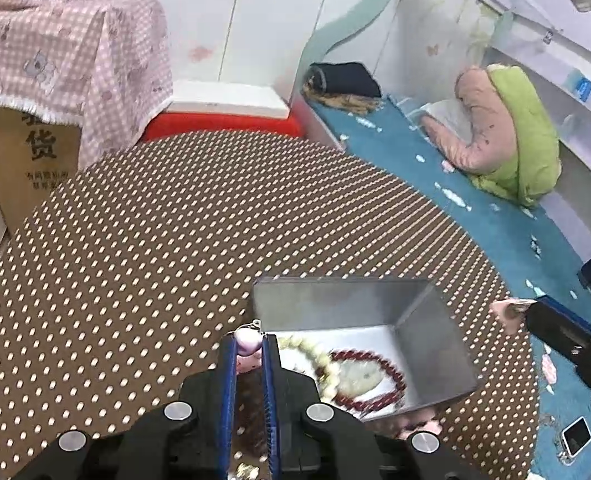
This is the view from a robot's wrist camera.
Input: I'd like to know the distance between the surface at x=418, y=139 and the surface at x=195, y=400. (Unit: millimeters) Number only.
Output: 1674
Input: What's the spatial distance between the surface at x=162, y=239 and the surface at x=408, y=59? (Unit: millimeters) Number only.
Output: 1885
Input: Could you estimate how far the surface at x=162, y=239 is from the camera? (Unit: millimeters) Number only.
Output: 297
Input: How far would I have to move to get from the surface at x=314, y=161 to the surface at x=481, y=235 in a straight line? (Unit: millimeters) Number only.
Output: 871
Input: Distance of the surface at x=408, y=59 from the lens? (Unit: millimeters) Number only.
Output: 1677
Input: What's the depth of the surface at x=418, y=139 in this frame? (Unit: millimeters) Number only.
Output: 1540
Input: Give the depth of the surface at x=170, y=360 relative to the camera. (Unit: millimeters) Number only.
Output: 219
